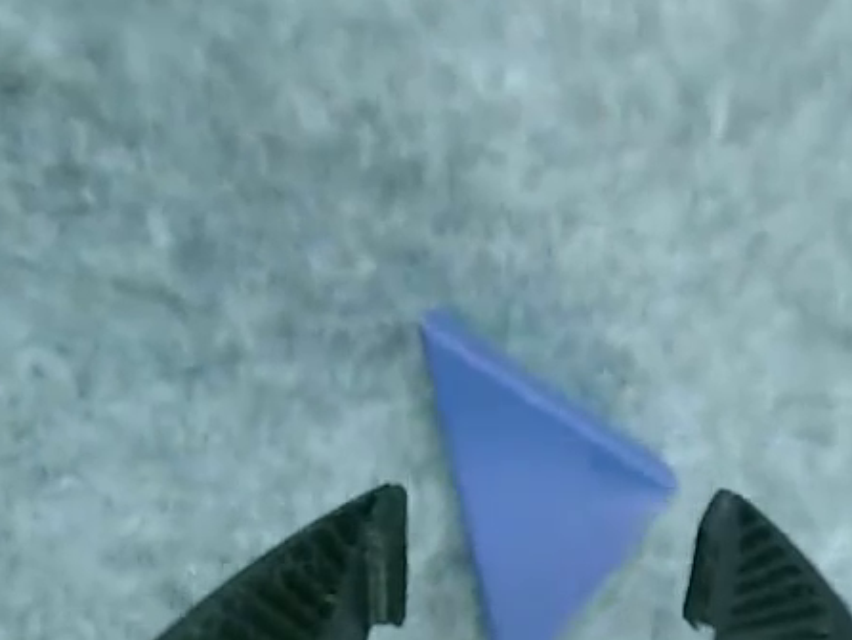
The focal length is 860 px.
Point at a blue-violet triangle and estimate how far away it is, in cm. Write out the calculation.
Location: (543, 486)
Opposite edges: (461, 502), (658, 456)
Size in the image = sqrt((658 - 461)^2 + (502 - 456)^2) = 202 px
Actual size: about 3.1 cm
Distance from the camera = focal length * actual size / size in the image = 860 * 3.1 / 202 = 13.2 cm
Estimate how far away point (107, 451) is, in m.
0.142
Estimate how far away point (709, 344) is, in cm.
13.4
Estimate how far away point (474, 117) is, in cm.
12.7
